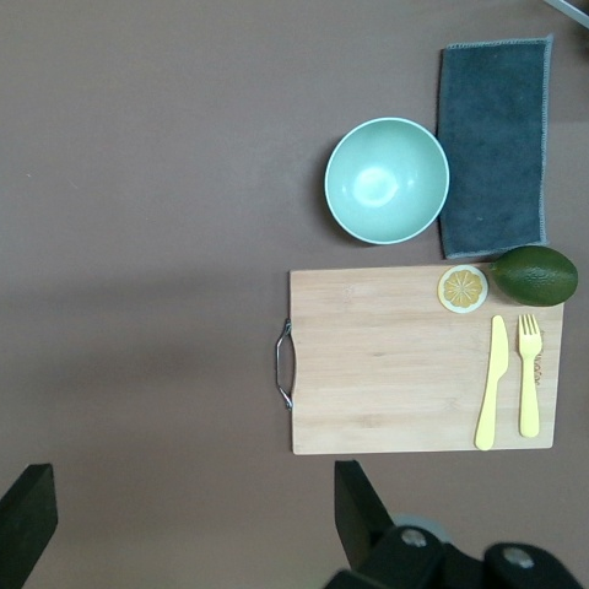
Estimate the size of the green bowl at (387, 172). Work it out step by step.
Actual span ≈ 13.4 cm
Opposite edges: (387, 118), (387, 243)
Span in the image = 243 - 118 = 125 px
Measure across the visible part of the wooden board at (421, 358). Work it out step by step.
Actual span ≈ 32.3 cm
Opposite edges: (296, 360), (558, 356)
Span in the image = sqrt((558 - 296)^2 + (360 - 356)^2) = 262 px
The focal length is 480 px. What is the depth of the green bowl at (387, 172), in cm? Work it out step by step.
Depth = focal length * actual span / span in the image = 480 * 13.4 / 125 = 51.5 cm
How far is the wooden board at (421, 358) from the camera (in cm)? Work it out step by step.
Depth = focal length * actual span / span in the image = 480 * 32.3 / 262 = 59.2 cm
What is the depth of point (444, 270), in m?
0.565
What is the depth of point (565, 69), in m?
0.530
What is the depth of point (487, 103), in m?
0.535
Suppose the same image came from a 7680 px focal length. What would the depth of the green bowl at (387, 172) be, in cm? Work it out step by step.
Depth = focal length * actual span / span in the image = 7680 * 13.4 / 125 = 823.3 cm
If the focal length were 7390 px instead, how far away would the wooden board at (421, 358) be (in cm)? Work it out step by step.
Depth = focal length * actual span / span in the image = 7390 * 32.3 / 262 = 911.1 cm
